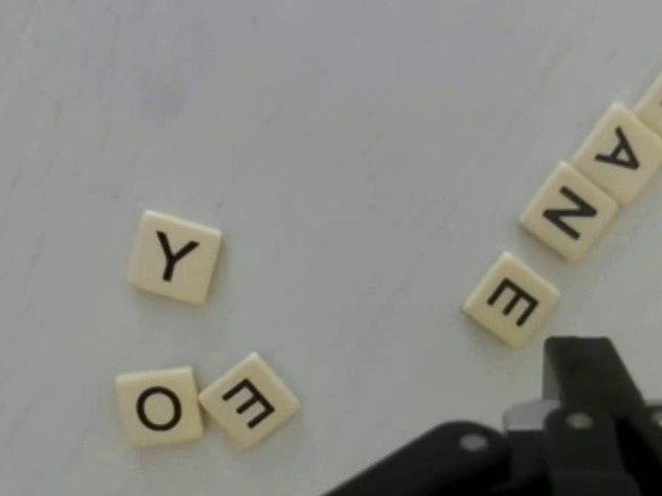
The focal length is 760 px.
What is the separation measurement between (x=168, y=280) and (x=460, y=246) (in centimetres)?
7.1

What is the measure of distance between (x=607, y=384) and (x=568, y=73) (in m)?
0.083

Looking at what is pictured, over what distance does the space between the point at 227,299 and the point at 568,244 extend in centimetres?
8.6

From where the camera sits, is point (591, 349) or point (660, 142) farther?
point (660, 142)

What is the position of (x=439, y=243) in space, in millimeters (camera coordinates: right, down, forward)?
(27, -1, 190)

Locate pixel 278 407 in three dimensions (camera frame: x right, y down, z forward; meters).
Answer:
(-0.013, 0.040, 0.194)

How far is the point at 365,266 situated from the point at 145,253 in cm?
5.2

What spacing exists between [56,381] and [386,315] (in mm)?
82

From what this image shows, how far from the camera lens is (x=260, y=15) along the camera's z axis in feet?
0.599

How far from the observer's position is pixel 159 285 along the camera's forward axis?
0.189 meters

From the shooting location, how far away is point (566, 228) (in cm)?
18.6

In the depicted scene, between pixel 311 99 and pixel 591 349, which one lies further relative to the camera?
pixel 311 99

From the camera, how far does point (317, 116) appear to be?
0.186 meters

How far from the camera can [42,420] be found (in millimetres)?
199

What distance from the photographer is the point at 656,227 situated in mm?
188

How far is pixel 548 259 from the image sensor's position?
18.9cm

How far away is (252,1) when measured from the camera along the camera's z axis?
18.2cm

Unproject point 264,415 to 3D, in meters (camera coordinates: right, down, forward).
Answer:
(-0.016, 0.042, 0.194)

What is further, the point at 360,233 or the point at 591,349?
the point at 360,233

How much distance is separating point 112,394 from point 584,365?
0.117 m

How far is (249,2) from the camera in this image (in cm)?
18.2
